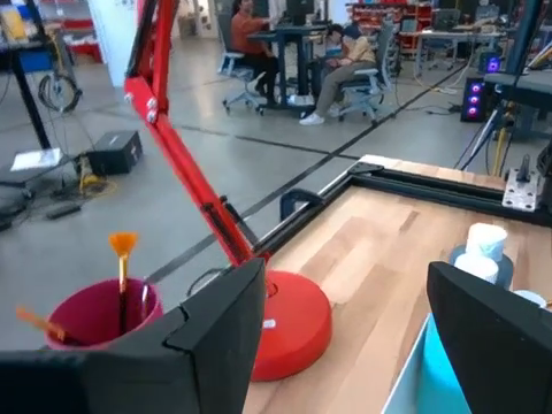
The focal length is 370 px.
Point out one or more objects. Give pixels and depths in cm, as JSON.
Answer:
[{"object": "brush", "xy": [122, 274], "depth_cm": 31.2}]

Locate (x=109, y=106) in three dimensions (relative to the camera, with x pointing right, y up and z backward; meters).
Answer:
(-1.961, 1.198, -4.649)

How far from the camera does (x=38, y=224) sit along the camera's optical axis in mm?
2452

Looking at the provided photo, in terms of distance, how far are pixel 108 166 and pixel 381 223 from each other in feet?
9.433

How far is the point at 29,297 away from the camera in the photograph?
1842 millimetres

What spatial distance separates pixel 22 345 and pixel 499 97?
1955mm

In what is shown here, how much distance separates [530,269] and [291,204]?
0.384m

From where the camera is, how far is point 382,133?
3622mm

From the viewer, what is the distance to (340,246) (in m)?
0.560

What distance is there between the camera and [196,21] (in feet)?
18.613

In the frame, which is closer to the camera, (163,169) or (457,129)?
(163,169)

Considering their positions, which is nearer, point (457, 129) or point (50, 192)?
point (50, 192)

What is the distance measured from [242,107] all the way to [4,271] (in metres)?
3.225

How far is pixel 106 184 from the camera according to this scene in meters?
2.925

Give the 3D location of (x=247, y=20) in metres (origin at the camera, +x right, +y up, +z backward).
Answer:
(-0.276, 1.901, -3.838)

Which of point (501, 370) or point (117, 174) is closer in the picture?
point (501, 370)

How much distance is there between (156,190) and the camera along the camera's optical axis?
279.6cm

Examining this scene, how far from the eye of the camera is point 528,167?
0.681 meters
